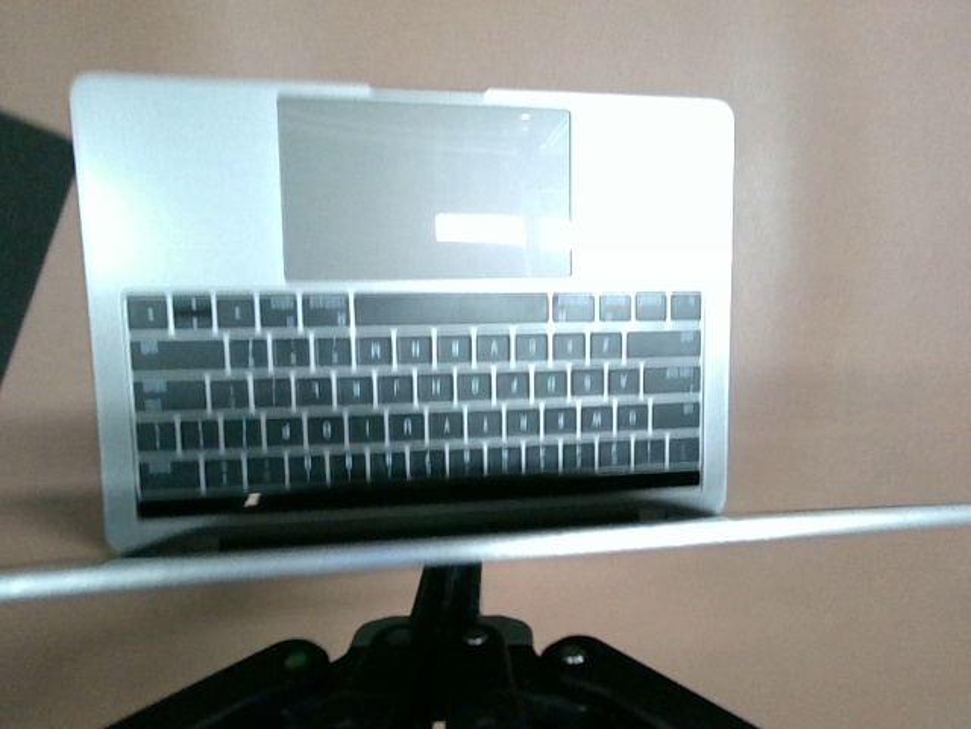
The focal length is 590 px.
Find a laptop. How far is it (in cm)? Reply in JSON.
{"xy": [389, 315], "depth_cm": 27.4}
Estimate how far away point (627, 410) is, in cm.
29.5
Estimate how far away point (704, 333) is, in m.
0.298
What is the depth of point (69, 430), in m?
0.263
